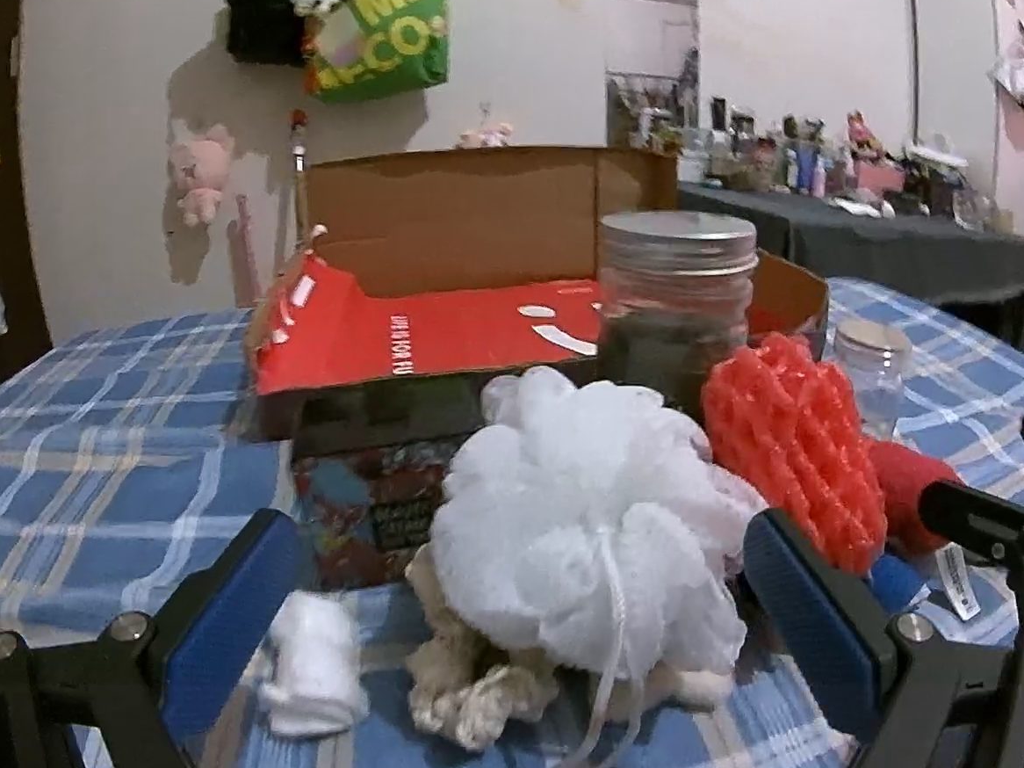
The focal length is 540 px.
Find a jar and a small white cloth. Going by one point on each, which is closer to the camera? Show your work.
Jar: pixel (677, 274), depth ≈ 16.3 cm
Small white cloth: pixel (316, 694), depth ≈ 11.9 cm
Comparison: 11.9 < 16.3
Closer: small white cloth
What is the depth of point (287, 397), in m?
0.256
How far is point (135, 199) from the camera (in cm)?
116.6
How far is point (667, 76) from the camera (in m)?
1.344
